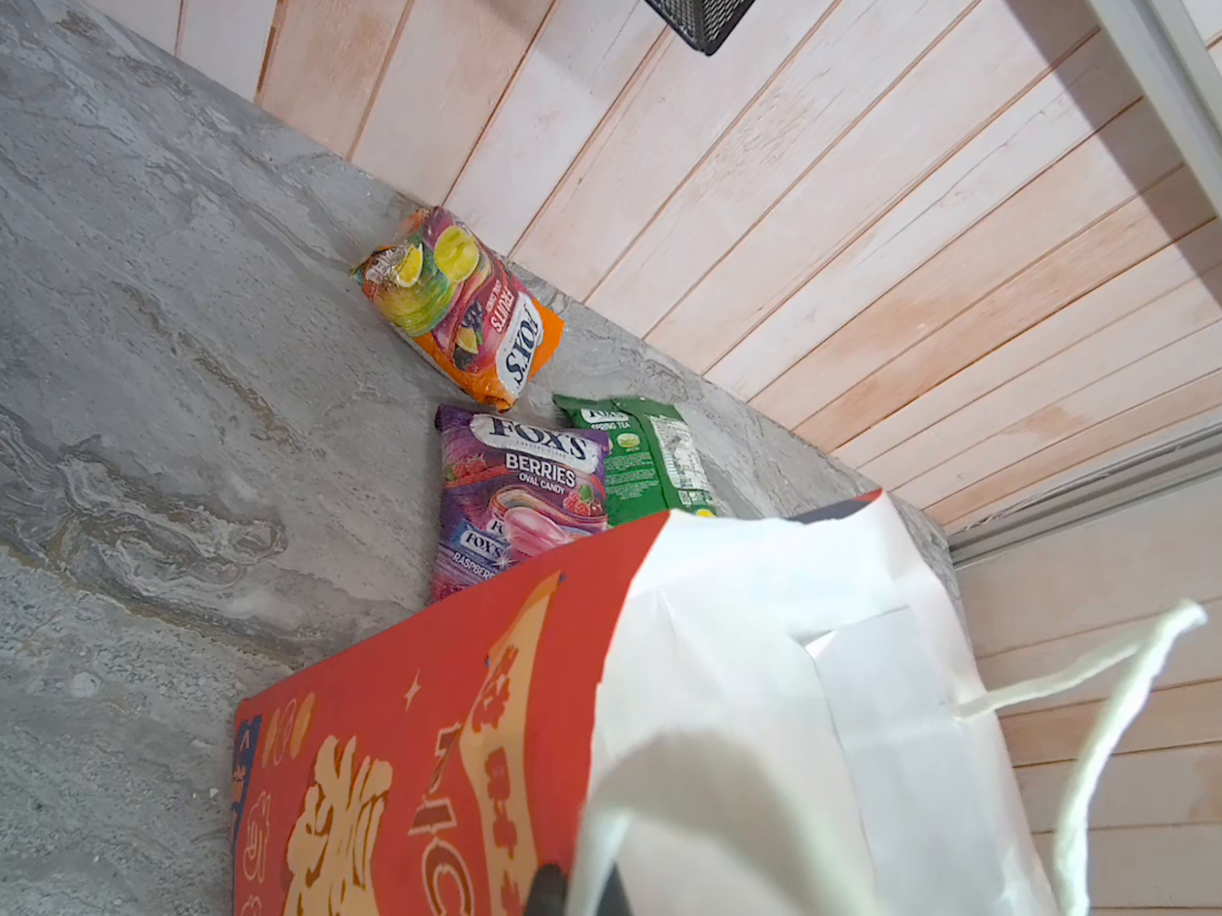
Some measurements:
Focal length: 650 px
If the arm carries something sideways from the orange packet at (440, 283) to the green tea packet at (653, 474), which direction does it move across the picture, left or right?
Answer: right
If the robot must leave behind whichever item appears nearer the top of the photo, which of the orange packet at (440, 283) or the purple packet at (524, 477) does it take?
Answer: the purple packet
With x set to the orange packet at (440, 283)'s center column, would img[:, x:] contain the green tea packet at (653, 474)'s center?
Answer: yes
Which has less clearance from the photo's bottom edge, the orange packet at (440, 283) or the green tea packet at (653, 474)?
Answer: the green tea packet
